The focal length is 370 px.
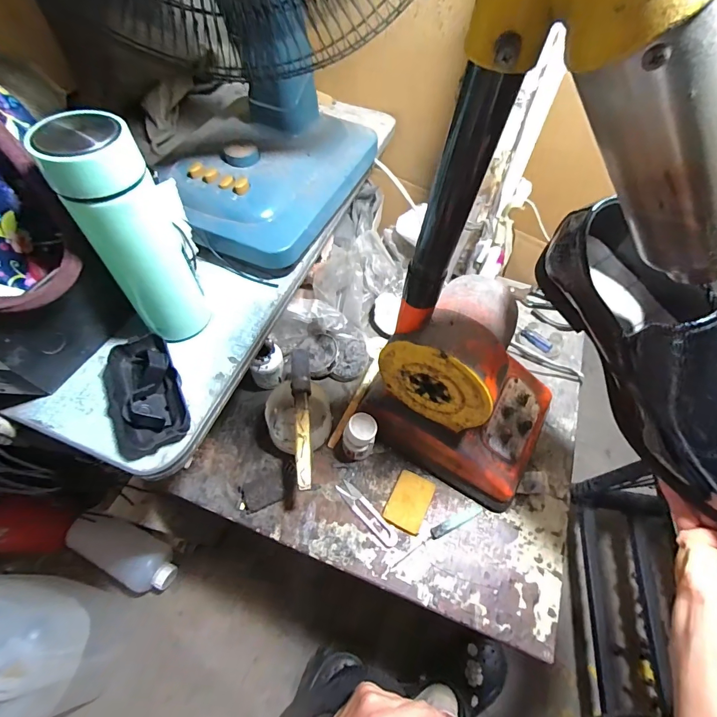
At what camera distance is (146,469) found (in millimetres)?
320

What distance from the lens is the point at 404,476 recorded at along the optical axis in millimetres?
513

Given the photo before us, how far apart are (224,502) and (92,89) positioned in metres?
0.615

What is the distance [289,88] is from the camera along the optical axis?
447 millimetres

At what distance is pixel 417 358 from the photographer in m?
0.376

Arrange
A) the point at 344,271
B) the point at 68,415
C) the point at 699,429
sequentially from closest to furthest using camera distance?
1. the point at 699,429
2. the point at 68,415
3. the point at 344,271

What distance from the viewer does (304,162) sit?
18.16 inches

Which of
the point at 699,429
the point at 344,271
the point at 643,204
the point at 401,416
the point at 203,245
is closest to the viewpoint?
the point at 643,204

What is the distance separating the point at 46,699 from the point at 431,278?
0.749 meters

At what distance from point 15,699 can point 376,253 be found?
2.543 ft

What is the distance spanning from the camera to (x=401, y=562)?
464 mm

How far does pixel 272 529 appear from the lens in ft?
1.569

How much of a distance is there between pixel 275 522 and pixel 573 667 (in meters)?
0.702

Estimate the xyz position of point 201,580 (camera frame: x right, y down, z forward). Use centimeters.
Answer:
(-33.4, 47.3, 79.3)

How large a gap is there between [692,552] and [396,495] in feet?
0.974

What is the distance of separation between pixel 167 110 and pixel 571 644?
1.202 m

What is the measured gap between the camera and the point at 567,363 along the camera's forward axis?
611mm

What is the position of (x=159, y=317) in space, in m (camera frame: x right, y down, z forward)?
(-0.202, -0.041, 0.377)

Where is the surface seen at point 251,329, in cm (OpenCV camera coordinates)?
(-11.6, -3.2, 40.3)

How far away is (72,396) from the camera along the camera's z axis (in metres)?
0.355

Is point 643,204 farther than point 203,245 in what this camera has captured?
No

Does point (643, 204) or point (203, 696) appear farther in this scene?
point (203, 696)
